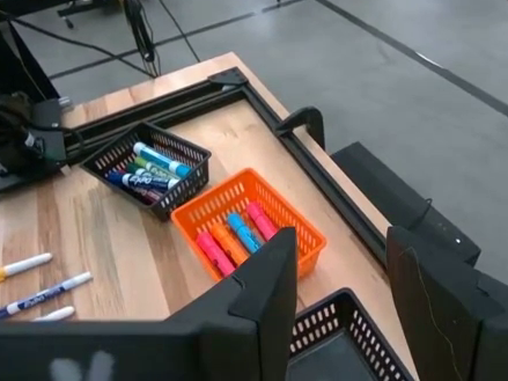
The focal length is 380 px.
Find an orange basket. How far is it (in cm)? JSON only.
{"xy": [247, 189], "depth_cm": 47.8}
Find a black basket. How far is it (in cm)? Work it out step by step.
Location: (112, 156)
Opposite edges: (127, 198), (171, 134)
Size in the image = sqrt((171 - 127)**2 + (198 - 134)**2) = 78 px
Real size ~ 10.8 cm
Distance = focal length * real size / size in the image = 380 * 10.8 / 78 = 52.6 cm
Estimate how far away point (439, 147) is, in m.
1.755
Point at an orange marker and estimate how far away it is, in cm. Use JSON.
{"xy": [230, 246], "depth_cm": 43.8}
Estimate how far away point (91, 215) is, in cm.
51.6
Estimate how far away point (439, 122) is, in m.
1.880
